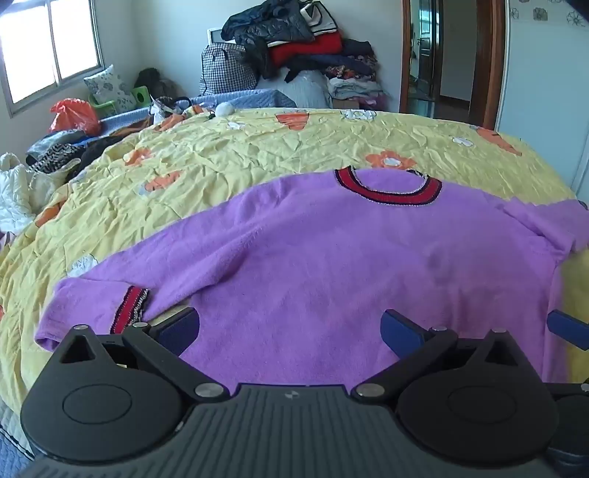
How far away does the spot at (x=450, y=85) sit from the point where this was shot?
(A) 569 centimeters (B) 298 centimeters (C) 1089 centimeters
B
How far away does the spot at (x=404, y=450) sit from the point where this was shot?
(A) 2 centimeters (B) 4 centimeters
B
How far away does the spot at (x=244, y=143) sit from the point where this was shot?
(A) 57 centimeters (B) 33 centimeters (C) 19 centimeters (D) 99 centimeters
A
